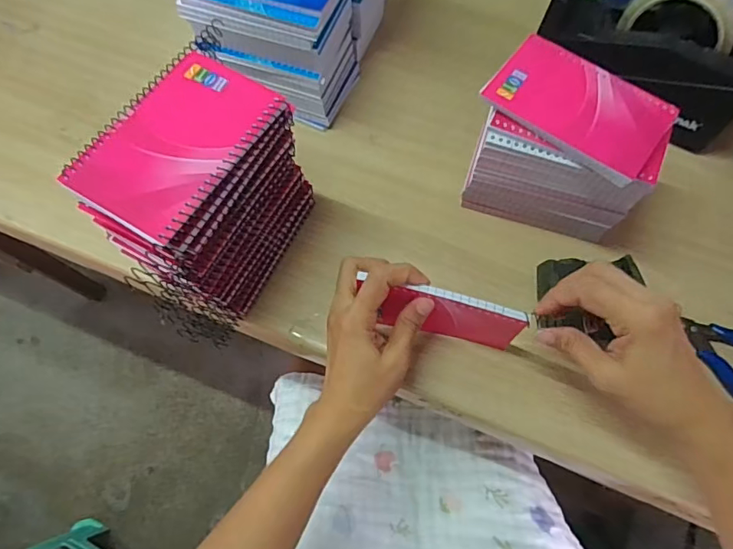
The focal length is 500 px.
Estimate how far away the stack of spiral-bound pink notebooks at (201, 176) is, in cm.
39.2
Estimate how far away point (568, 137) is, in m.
0.380
